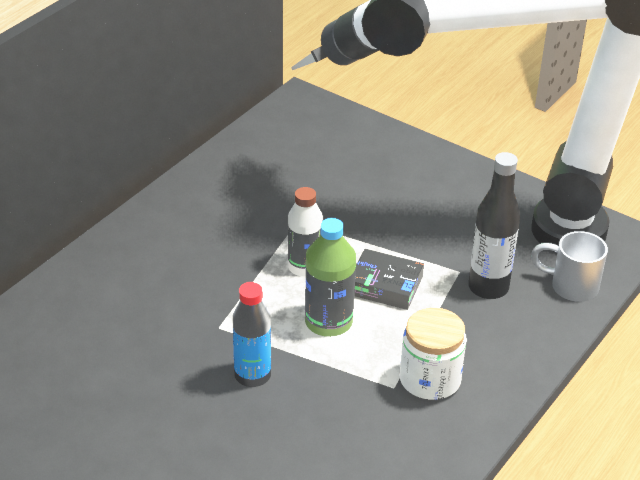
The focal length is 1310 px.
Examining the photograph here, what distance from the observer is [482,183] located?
2.100 m

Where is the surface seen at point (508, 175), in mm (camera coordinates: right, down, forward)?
(254, -87, 1766)

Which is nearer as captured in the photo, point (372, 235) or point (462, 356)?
point (462, 356)

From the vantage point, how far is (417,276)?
6.186 ft

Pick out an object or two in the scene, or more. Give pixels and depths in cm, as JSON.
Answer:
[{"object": "box", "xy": [387, 278], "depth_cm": 188.1}]

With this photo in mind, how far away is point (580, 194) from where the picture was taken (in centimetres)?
190.1

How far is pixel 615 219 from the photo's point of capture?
2.037 m

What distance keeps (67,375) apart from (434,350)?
1.628 ft

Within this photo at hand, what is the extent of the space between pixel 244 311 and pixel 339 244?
0.165 meters

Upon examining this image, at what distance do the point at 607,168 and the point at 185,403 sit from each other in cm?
71.0

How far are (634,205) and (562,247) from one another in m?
1.520

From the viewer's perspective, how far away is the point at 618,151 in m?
3.519

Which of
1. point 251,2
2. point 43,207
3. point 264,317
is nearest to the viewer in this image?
point 264,317

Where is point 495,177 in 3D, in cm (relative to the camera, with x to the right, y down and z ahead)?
(23.8, -8.5, 177.8)

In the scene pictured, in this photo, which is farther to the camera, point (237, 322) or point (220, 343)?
point (220, 343)

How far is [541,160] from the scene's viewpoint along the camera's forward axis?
11.425ft

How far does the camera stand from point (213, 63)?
2159 mm

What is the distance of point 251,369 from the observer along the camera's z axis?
1.732m
